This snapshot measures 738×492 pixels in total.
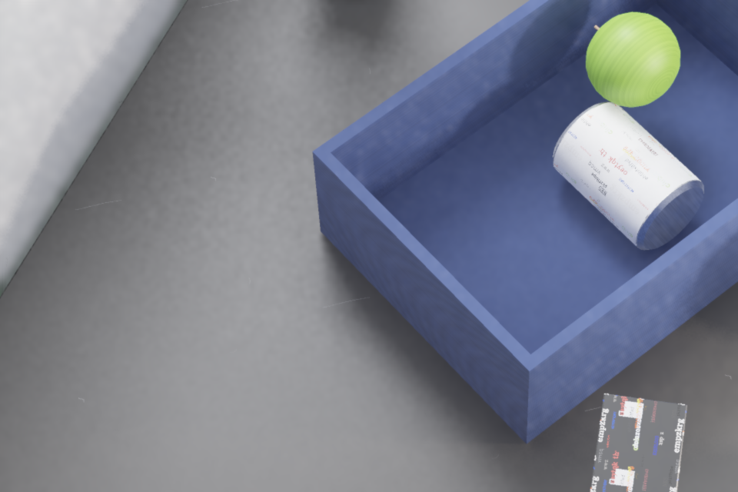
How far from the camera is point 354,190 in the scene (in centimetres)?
192.7

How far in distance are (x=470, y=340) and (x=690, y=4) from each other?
1.304ft

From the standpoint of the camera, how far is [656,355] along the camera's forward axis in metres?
1.977

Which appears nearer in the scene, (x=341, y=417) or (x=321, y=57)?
(x=341, y=417)

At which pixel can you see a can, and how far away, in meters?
(628,175), 1.980 meters

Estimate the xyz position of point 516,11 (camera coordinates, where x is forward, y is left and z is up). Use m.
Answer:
(2.013, -0.121, 0.192)

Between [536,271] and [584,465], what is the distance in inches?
7.03

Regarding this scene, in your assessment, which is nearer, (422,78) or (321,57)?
(422,78)

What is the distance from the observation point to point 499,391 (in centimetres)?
192.0

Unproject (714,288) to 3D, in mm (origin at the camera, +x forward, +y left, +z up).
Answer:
(1985, -279, -34)

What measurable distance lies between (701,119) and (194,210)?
0.436 metres

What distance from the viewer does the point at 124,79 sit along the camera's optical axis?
2134 mm

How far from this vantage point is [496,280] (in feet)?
6.613

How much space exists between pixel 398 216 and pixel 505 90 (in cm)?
14.2

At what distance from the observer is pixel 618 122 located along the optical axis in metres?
2.006

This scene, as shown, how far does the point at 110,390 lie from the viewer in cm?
197.8

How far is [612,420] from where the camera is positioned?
1.705 meters

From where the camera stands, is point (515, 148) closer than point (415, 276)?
No
